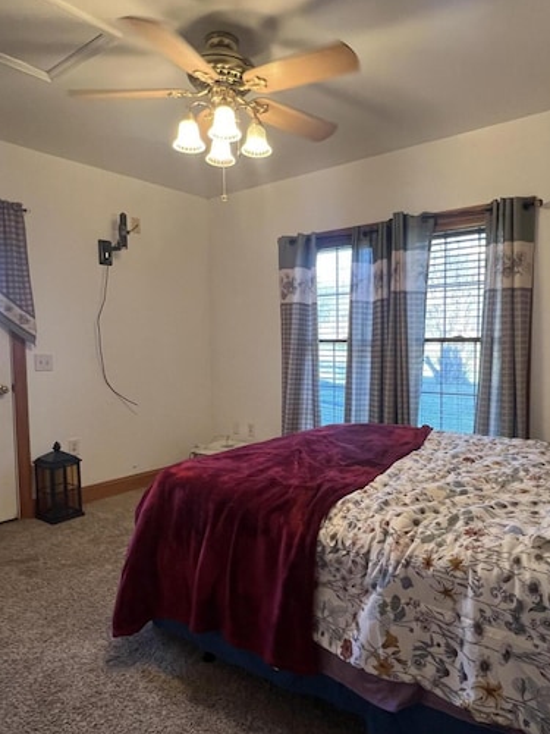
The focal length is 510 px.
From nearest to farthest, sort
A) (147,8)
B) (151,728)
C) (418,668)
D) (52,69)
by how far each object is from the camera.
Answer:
1. (418,668)
2. (151,728)
3. (147,8)
4. (52,69)

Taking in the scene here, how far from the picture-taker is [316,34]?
216 cm

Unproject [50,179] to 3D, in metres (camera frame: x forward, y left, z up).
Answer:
(3.70, 1.57, 1.32)

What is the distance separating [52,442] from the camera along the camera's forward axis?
3.76m

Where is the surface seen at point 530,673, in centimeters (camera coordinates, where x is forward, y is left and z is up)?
(117, -62, -74)

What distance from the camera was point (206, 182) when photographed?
14.1ft

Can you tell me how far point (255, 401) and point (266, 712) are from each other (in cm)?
291

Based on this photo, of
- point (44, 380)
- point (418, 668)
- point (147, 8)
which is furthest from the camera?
point (44, 380)

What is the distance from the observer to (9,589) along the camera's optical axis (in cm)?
263

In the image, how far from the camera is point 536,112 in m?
2.89

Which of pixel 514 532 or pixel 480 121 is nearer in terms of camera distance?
pixel 514 532

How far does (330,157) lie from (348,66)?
1.90m

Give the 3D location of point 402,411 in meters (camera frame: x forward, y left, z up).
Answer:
(3.39, -0.88, -0.31)

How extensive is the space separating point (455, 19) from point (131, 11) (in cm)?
129

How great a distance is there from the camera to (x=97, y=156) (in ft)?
12.1

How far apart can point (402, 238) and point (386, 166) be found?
1.92 ft

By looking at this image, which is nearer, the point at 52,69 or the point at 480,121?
the point at 52,69

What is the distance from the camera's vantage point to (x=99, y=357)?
403 cm

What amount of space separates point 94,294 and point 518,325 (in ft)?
9.89

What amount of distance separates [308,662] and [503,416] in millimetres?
1953

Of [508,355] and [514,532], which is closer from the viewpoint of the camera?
[514,532]

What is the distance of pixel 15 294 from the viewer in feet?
11.4

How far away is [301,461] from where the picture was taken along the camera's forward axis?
2186 millimetres
